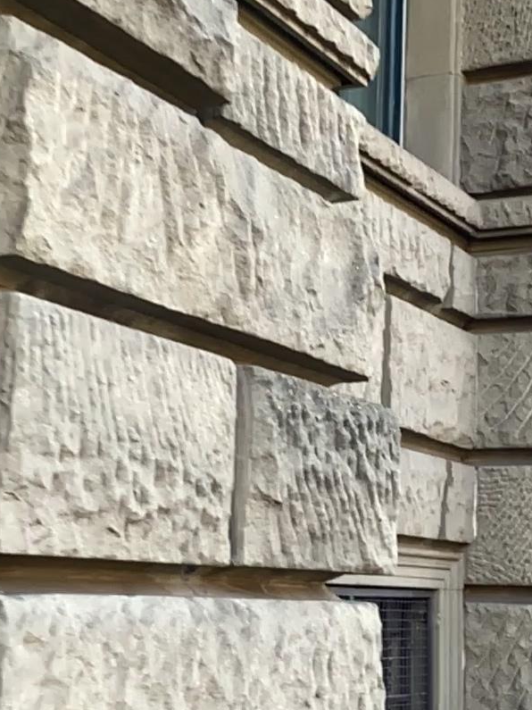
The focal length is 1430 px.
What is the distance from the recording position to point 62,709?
2459 mm

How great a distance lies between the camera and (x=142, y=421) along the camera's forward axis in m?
2.76

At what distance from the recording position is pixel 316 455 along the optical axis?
11.1 ft

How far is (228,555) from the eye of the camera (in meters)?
3.04

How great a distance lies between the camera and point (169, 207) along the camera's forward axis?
292 centimetres

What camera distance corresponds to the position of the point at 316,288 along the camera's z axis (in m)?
3.61

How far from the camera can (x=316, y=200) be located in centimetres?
366
